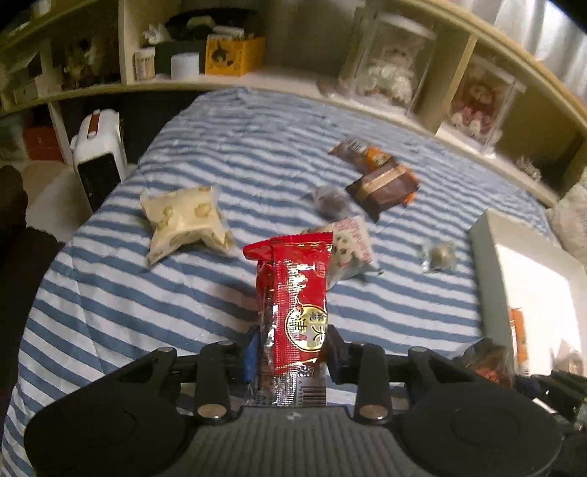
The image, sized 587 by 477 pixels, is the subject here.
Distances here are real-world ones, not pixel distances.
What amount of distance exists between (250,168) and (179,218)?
130 mm

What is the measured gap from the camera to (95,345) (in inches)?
6.46

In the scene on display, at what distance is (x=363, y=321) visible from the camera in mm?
235

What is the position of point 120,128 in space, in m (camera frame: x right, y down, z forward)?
(-0.359, -0.292, 0.435)

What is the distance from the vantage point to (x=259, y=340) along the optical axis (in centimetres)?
13.4

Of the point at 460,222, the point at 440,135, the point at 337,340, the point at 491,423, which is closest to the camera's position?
the point at 491,423

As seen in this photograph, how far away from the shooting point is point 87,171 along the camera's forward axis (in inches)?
14.20

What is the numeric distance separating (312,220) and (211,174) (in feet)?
0.402

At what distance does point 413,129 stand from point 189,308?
0.522 m

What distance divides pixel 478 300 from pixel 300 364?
27.2cm

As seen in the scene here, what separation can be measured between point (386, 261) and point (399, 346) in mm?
92

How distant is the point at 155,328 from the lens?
18.2 cm

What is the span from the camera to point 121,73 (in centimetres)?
42.1

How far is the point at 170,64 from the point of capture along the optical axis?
0.461 m

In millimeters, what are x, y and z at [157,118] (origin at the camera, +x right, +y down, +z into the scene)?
(-329, -364, 538)

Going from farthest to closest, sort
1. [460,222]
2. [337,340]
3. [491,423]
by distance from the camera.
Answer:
1. [460,222]
2. [337,340]
3. [491,423]

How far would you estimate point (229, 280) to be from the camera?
225 mm

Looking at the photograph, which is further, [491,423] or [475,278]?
[475,278]

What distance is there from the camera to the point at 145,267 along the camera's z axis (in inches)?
8.10

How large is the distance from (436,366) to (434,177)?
0.390m

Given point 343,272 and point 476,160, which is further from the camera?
point 476,160

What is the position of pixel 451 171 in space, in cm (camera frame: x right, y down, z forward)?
(28.5, -17.4, 41.1)
